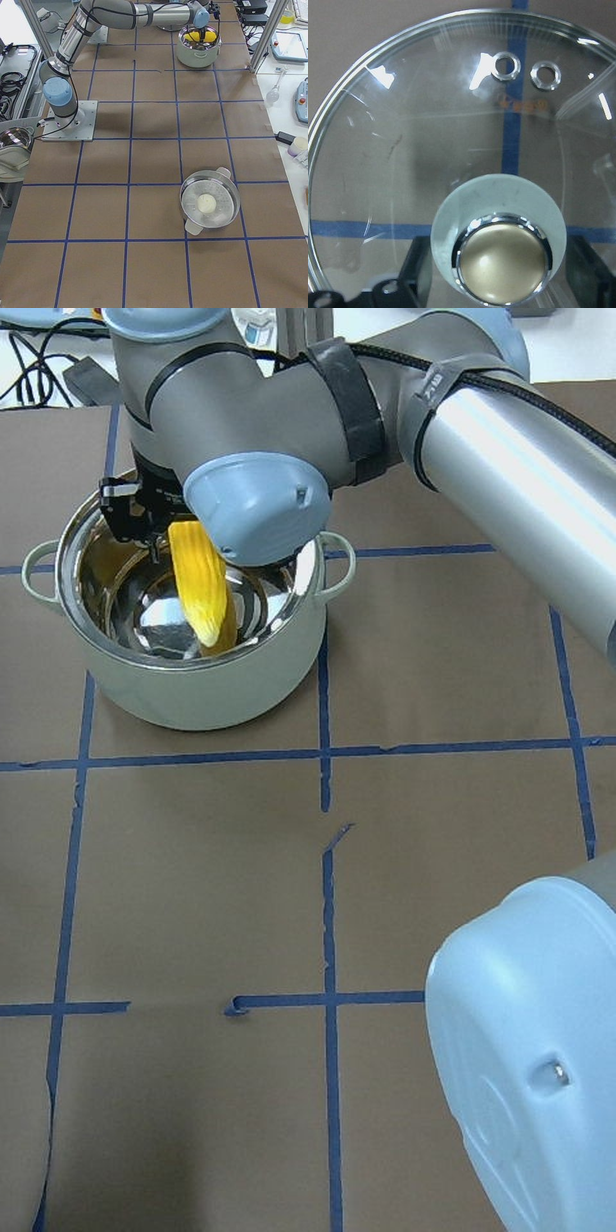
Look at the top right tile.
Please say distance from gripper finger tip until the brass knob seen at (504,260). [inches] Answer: 0.7 inches
